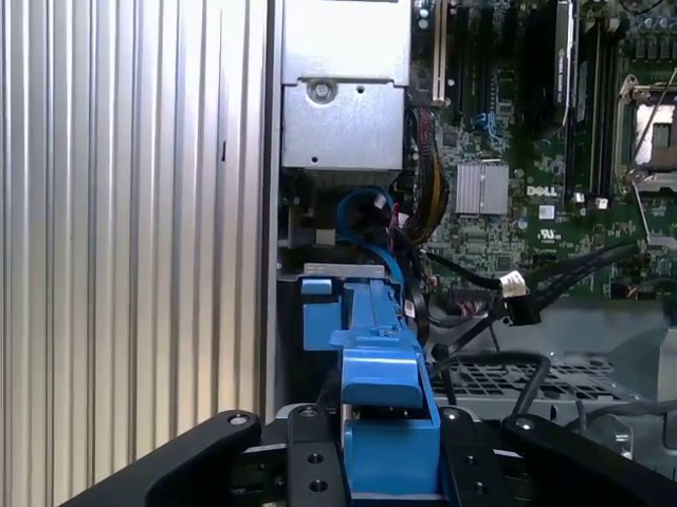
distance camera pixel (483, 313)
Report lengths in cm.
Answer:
36.0 cm
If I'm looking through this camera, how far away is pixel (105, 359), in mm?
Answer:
387 mm
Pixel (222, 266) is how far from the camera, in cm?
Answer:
38.5 cm
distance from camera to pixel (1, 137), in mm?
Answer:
378 mm
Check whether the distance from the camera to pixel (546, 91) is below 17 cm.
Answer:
no
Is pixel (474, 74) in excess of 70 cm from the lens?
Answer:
no
